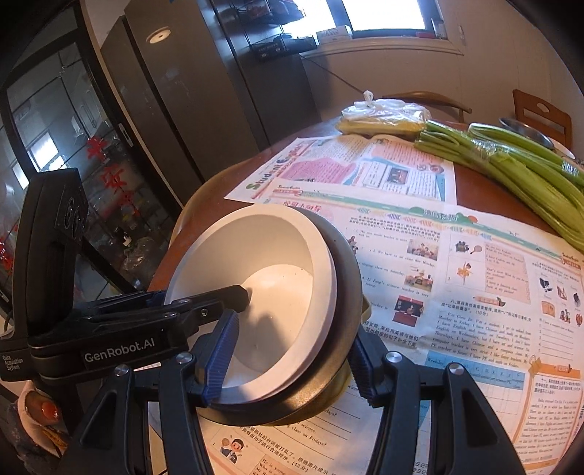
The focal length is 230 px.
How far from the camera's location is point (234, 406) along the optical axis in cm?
8.2

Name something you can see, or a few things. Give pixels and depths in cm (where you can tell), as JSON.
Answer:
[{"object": "white bowl", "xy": [263, 263], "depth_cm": 16.2}, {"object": "black bowl", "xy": [347, 278], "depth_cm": 10.3}, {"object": "metal dish", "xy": [526, 133]}]

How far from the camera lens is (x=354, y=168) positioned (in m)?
0.337

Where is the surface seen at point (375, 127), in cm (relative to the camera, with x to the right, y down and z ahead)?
(17.6, -26.5, 38.5)

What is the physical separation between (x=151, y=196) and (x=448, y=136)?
5.831 feet

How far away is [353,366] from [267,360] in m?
0.062

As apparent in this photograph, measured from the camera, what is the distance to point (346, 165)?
0.350 m

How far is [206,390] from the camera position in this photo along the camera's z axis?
65mm

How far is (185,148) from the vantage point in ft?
3.276

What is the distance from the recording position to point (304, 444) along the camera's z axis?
12.3 cm

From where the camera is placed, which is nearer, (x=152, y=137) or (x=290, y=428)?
(x=290, y=428)

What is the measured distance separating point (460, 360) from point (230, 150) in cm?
101.1

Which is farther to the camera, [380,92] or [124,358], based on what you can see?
[380,92]

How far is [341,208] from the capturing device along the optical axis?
0.284 meters

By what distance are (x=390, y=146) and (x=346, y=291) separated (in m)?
0.380

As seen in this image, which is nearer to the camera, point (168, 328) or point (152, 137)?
point (168, 328)

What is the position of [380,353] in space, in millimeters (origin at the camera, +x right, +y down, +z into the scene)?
(37, 40, 80)

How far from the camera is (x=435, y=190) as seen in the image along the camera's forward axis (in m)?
0.259
